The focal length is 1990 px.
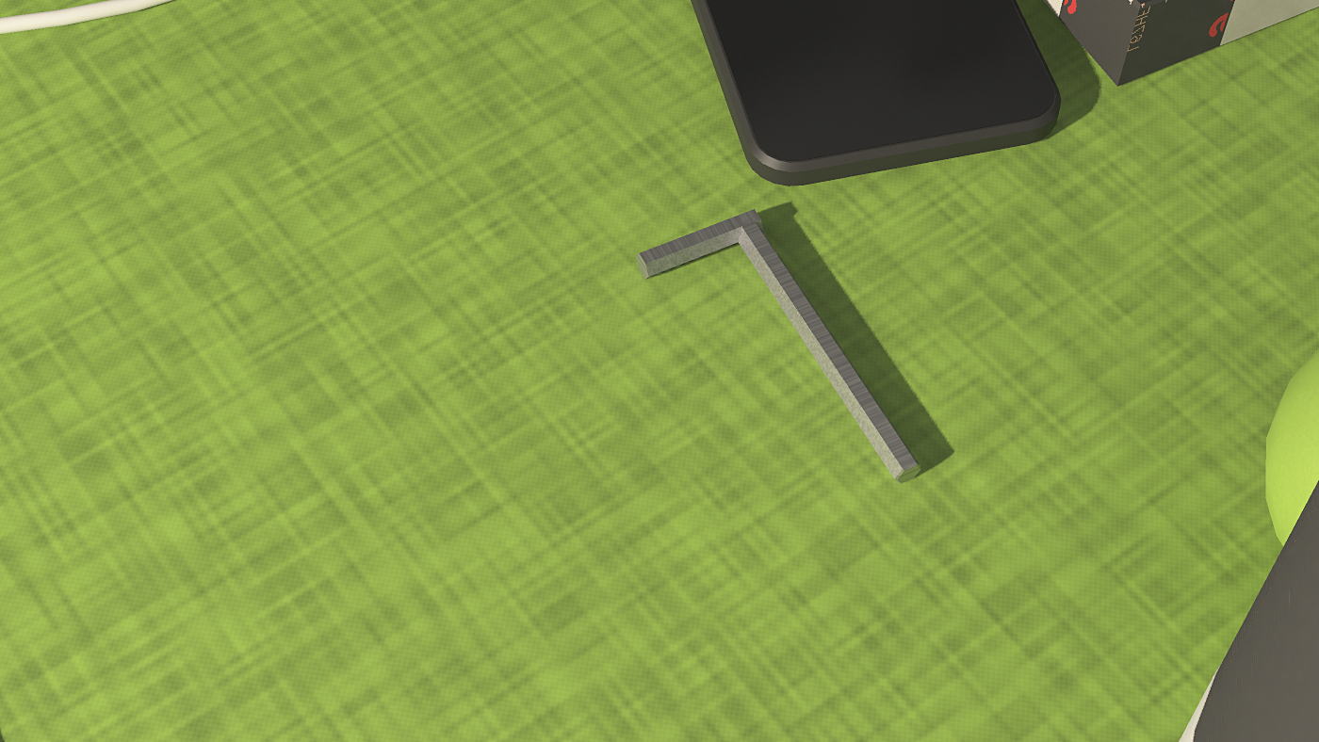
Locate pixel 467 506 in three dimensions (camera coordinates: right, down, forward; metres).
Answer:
(-0.040, 0.028, 0.410)

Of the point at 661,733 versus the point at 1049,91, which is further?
the point at 1049,91

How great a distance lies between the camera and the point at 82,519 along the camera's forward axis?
40.7cm

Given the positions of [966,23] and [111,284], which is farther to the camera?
[966,23]

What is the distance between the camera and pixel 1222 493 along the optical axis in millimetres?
412

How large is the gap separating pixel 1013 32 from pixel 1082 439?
0.111 m

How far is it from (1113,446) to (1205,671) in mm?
54

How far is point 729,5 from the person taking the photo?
1.578 feet

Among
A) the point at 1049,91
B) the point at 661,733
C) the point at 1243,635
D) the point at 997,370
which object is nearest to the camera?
the point at 1243,635

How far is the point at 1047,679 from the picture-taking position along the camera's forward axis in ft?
1.273

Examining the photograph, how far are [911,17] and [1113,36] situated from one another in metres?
0.048

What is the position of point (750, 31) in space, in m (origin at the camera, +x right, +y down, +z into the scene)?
(0.022, -0.081, 0.476)

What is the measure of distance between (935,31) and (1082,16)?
1.43 inches

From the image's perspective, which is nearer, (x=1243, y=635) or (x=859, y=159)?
(x=1243, y=635)

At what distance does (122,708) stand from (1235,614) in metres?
0.220

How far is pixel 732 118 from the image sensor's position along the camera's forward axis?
0.468 m

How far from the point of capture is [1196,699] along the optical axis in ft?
1.266

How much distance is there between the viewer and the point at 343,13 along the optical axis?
0.490 m

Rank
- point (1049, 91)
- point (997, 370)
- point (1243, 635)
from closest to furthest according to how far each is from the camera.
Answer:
point (1243, 635)
point (997, 370)
point (1049, 91)

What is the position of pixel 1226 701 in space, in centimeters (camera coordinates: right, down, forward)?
(5.6, 3.3, 19.8)

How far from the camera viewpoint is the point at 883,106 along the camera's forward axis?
462 mm

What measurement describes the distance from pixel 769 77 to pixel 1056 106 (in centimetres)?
6.7

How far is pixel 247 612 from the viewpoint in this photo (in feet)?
1.296
